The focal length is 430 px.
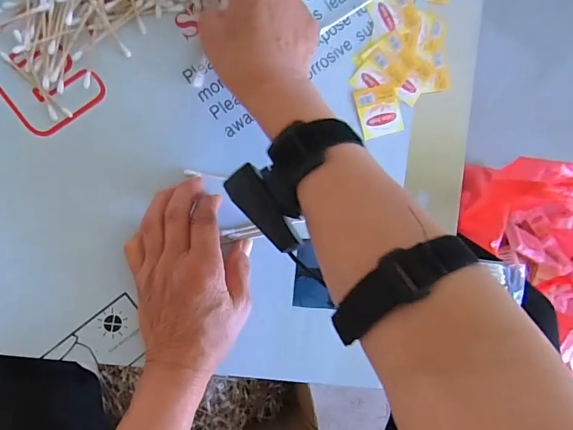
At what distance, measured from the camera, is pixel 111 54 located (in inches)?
13.63

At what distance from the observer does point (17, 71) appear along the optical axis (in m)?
0.326

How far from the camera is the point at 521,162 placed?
0.685 m

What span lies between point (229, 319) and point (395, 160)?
0.685 feet

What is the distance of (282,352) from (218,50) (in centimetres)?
24.7

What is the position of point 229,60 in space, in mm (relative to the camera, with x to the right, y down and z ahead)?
(-42, -108, 309)

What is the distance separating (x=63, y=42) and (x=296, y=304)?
0.943ft

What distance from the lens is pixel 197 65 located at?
0.364 meters

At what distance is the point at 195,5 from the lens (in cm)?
36.7

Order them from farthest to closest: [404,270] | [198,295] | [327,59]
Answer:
[327,59] > [198,295] > [404,270]

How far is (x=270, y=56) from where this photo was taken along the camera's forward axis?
1.004ft

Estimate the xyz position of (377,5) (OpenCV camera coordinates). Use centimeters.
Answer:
(7.8, -18.6, 41.1)

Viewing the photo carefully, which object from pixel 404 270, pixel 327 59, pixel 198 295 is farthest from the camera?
pixel 327 59

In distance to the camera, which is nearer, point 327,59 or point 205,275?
point 205,275

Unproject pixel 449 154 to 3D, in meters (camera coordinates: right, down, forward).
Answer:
(0.146, -0.053, 0.416)

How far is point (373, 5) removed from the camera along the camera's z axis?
0.411 meters

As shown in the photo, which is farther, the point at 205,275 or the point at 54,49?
the point at 54,49

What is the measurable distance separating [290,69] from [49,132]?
19.7 centimetres

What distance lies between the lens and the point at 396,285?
22.7 cm

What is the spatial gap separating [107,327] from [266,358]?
0.446 feet

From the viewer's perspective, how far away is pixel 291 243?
0.305 m

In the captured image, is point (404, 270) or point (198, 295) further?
point (198, 295)

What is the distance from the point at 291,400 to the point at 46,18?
26.41 inches
